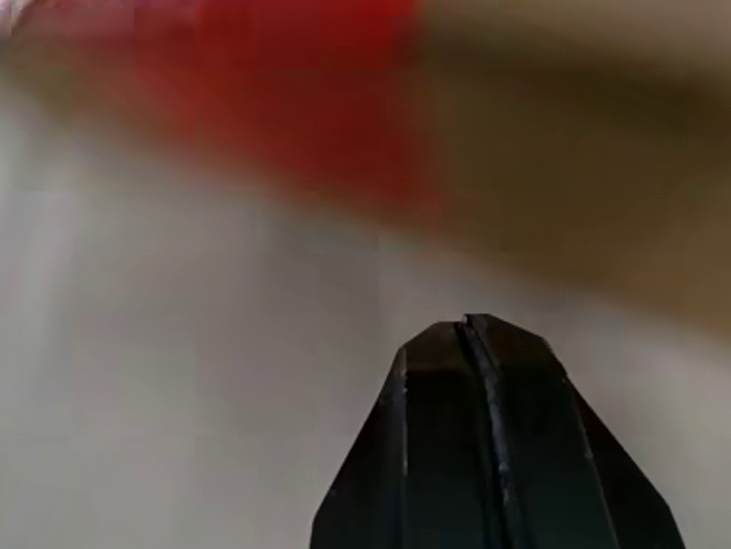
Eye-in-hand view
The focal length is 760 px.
Quick one: depth of the spot at pixel (20, 360), in m? Answer in a sentence.
In this image, the depth of the spot at pixel (20, 360) is roughly 0.132 m.
Checking: how far is the spot at pixel (414, 373) from my camera right now, in m? Answer in a sentence.
Relative to the camera, the spot at pixel (414, 373) sits at a depth of 0.075 m.
Give me the depth of the spot at pixel (27, 278). [m] Answer in a sentence.
The spot at pixel (27, 278) is at a depth of 0.138 m.
